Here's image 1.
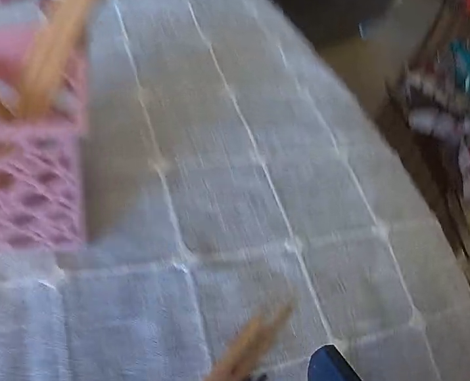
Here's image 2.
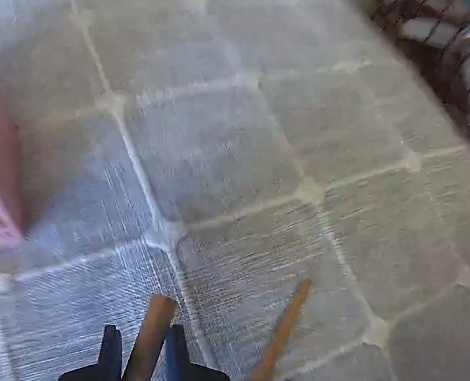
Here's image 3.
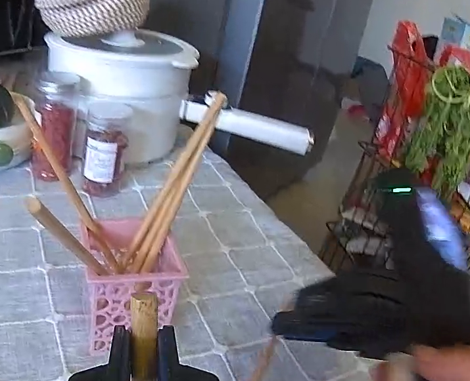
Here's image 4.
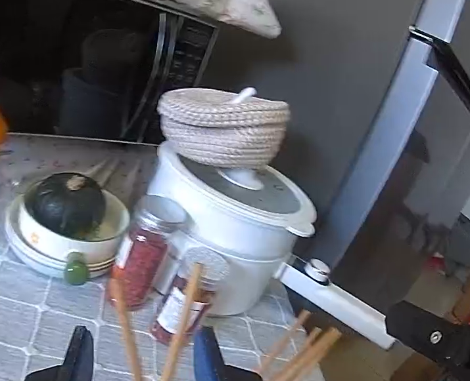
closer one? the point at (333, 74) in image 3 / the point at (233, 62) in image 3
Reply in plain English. The point at (233, 62) in image 3 sits closer.
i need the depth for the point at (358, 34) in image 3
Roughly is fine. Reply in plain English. That's 1289 millimetres.
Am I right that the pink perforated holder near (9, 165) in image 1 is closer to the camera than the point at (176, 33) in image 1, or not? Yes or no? yes
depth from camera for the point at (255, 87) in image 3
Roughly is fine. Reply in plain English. Around 803 millimetres.
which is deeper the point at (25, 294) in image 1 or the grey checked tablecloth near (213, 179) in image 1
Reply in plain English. The grey checked tablecloth near (213, 179) in image 1, by depth.
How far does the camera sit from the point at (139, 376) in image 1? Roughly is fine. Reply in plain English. 179 millimetres.
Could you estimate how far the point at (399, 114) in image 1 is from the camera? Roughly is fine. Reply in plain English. It's roughly 582 millimetres from the lens.
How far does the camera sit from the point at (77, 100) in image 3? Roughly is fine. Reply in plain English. About 494 millimetres from the camera.
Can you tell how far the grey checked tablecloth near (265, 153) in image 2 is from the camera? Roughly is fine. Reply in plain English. Its depth is about 193 millimetres.
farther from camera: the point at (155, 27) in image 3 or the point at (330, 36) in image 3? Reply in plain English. I'd go with the point at (330, 36) in image 3.
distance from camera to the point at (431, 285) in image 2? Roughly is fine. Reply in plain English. 183 millimetres from the camera.
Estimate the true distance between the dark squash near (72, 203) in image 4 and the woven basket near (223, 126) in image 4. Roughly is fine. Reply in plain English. They're about 213 millimetres apart.
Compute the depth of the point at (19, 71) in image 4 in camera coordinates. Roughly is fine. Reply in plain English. Depth: 493 millimetres.
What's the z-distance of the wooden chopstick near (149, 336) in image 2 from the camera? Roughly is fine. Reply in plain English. The depth is 120 millimetres.
